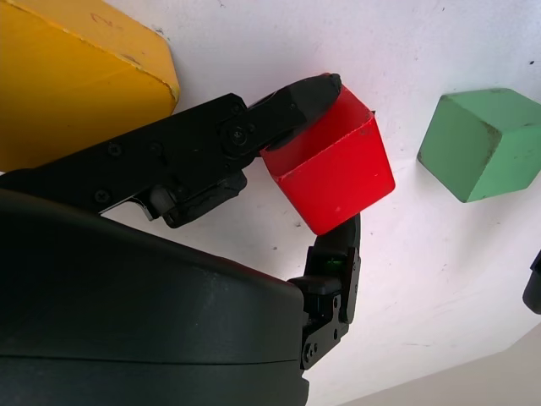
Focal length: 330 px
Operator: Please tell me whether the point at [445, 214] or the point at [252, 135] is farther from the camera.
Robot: point at [445, 214]
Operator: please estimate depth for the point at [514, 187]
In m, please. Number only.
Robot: 0.20
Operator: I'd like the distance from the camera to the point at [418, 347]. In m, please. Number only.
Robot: 0.53
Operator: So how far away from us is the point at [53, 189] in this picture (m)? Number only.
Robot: 0.07
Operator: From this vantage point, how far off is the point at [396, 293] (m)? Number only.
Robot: 0.36
